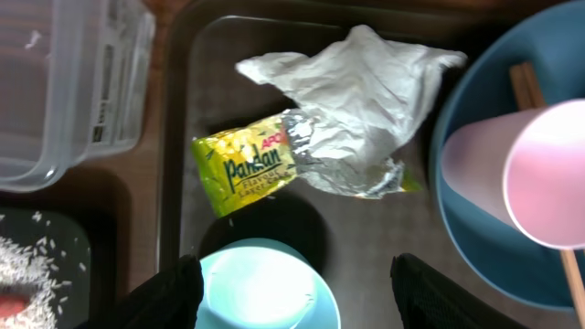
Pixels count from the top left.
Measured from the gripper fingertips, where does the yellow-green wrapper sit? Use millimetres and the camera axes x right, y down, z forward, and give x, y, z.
(-36, -37, 123)

